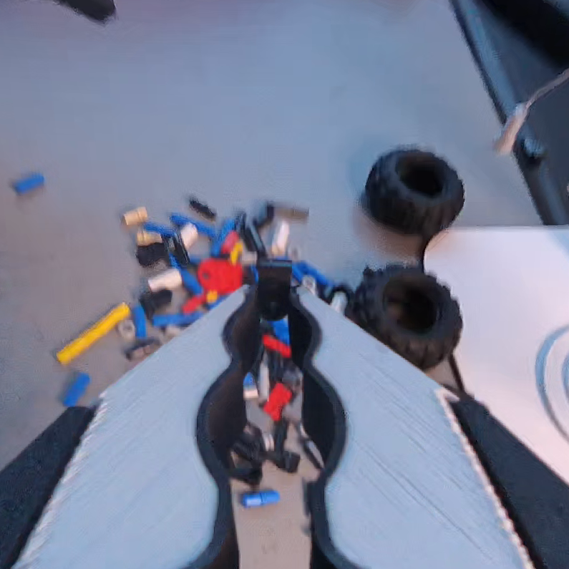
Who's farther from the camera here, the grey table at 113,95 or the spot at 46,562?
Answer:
I think the grey table at 113,95.
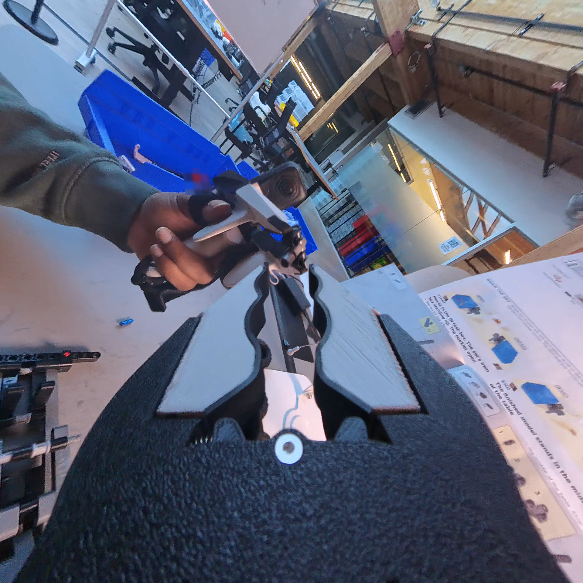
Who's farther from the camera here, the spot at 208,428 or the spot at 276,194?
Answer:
I think the spot at 276,194.
